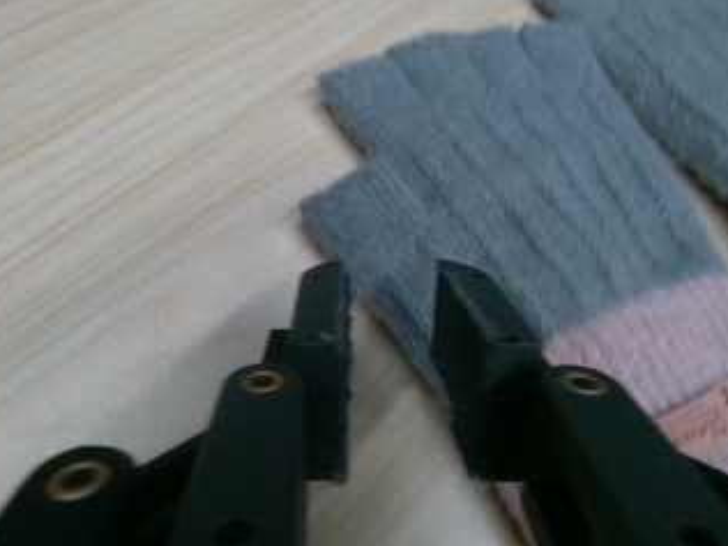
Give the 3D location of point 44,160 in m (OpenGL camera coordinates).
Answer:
(-0.087, 0.031, -0.132)

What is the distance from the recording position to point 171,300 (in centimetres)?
12.2

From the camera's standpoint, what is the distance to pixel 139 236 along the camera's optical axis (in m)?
0.13

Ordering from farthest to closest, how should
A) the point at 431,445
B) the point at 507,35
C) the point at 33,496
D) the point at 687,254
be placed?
the point at 507,35
the point at 687,254
the point at 431,445
the point at 33,496

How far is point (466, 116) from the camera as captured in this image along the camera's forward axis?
0.516 ft

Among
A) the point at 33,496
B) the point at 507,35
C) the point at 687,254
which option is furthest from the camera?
the point at 507,35

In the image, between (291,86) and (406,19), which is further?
(406,19)

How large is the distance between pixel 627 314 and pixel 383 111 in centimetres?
9.1

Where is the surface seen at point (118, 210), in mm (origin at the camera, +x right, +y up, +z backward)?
(-65, 16, -129)

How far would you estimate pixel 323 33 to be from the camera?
166 mm

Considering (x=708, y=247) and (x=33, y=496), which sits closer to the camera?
(x=33, y=496)

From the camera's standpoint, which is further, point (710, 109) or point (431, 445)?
point (710, 109)

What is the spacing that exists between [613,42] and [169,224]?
0.560 feet

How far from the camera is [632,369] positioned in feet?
0.43

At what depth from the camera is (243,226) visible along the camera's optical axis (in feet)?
0.44

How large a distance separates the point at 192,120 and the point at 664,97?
0.16 metres

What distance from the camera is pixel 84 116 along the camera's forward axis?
13.9 cm

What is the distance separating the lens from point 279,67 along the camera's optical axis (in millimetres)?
157

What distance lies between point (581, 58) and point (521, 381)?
147mm

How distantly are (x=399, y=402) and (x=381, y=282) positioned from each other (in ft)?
0.10

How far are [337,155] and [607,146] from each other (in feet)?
0.29

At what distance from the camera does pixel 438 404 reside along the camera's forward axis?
0.402 feet

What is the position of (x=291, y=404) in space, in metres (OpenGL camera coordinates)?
(-0.010, -0.017, -0.066)
